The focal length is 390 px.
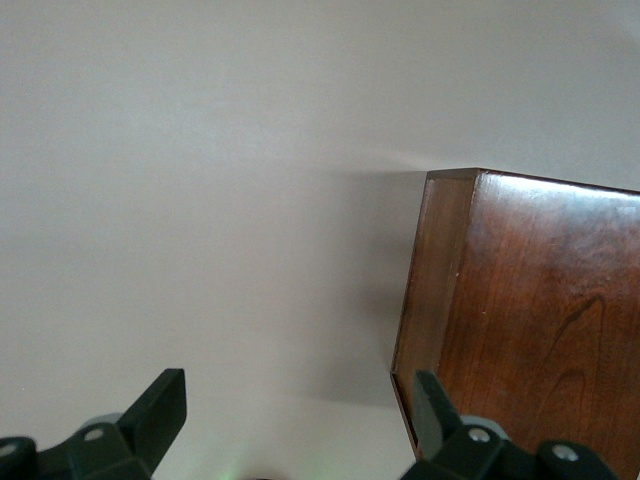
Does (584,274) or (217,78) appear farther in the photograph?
(217,78)

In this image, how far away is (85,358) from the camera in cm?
66.9

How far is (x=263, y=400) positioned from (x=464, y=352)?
39.1cm

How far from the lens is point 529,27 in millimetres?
569

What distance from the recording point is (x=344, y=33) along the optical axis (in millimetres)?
575

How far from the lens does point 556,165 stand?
60.2 centimetres

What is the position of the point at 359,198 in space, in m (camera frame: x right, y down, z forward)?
(0.058, -0.073, 0.616)

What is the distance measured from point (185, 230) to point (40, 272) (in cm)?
26.0

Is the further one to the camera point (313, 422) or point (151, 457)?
point (313, 422)

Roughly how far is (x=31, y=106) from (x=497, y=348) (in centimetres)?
74.8

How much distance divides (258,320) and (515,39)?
59.2cm

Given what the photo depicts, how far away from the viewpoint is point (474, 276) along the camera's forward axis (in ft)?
1.364

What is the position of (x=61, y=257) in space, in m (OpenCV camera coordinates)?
(-0.435, 0.022, 0.639)

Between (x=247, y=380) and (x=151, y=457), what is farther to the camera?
(x=247, y=380)

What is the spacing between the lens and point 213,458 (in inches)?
27.47

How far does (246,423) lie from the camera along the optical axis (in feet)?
2.246

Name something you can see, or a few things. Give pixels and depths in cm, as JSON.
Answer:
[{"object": "box", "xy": [530, 301], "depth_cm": 41.9}]

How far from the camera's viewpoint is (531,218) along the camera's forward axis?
1.328 feet
